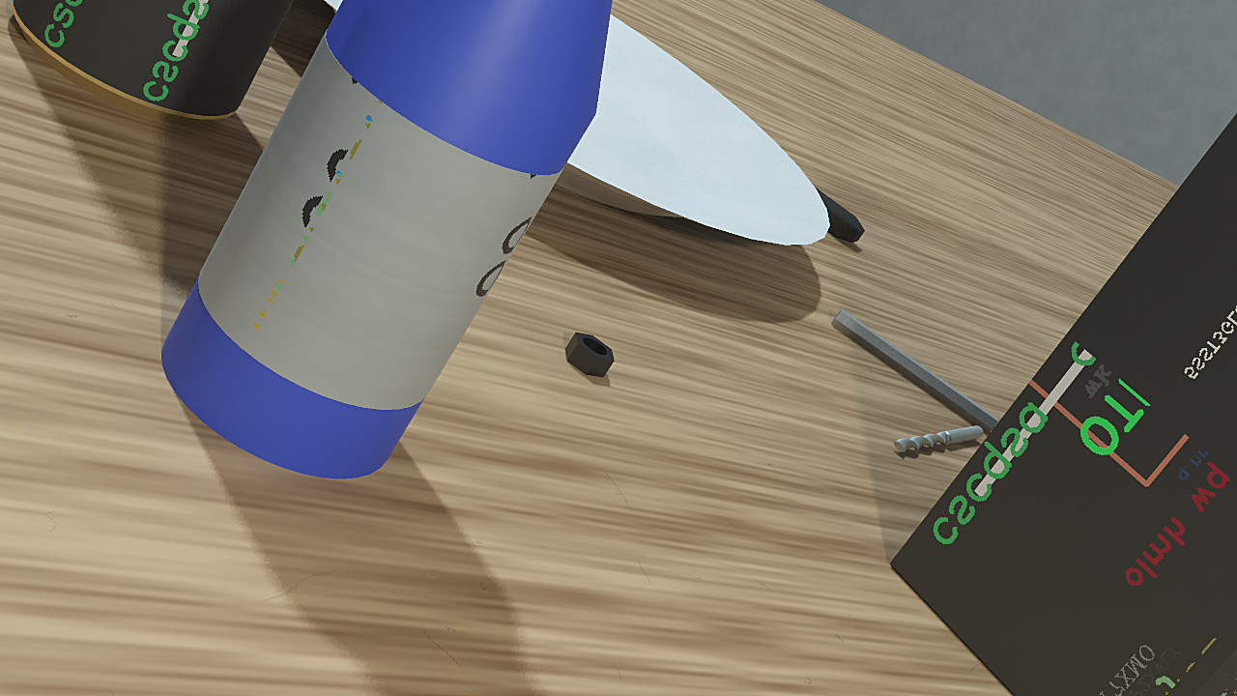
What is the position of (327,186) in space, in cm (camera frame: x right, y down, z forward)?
(-4.4, -2.4, 24.0)

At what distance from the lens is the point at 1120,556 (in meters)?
0.32

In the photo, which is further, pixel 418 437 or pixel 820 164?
pixel 820 164

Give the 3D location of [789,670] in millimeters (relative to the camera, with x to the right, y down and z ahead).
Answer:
(32, 60, 294)

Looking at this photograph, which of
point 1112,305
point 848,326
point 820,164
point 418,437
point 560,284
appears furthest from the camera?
point 820,164

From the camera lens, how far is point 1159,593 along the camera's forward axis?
1.045ft

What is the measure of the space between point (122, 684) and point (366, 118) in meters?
0.09

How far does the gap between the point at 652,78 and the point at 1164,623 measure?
326 mm

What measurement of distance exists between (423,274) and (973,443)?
0.880ft

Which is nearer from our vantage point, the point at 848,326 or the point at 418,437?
the point at 418,437

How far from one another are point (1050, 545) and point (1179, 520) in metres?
0.03

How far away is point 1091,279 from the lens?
82.1 cm

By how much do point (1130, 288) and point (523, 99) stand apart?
15.4 cm

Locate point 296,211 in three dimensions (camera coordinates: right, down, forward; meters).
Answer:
(-0.049, -0.021, 0.244)

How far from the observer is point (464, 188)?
0.24 meters

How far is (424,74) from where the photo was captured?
0.23 m

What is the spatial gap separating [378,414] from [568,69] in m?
0.07

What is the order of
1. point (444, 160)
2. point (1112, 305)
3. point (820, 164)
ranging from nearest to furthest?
1. point (444, 160)
2. point (1112, 305)
3. point (820, 164)

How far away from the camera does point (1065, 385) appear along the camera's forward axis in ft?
1.10

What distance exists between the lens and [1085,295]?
0.78 m

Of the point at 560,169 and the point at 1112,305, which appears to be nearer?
the point at 560,169

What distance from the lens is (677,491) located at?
1.090ft

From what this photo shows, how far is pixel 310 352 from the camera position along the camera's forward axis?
24.9 centimetres
